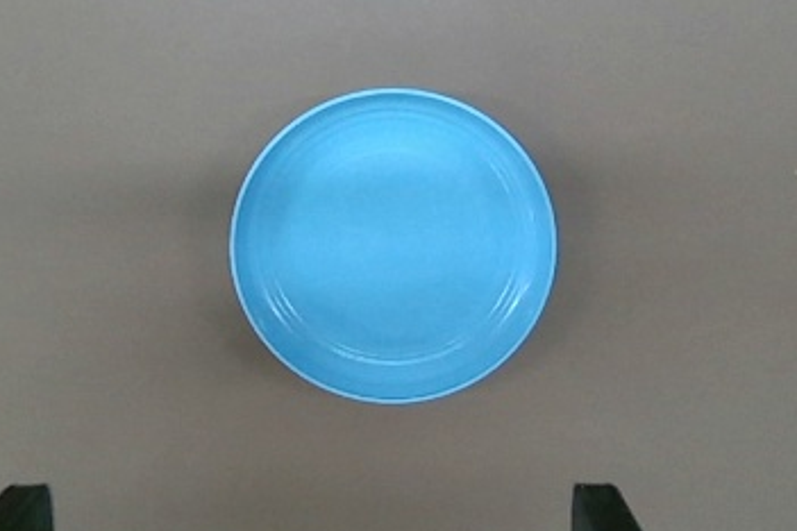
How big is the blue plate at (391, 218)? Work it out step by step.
Physical size ≈ 19.6 cm
Edge pixels: (232, 246), (555, 246)
Size in pixels = 555 - 232 = 323 px
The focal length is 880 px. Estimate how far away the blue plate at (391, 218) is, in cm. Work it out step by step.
Distance = focal length · physical size / size in pixels = 880 · 19.6 / 323 = 53.4 cm
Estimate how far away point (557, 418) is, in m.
0.576
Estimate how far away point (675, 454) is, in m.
0.581
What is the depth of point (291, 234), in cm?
54.9
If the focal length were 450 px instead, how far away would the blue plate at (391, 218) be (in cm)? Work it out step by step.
Distance = focal length · physical size / size in pixels = 450 · 19.6 / 323 = 27.3 cm
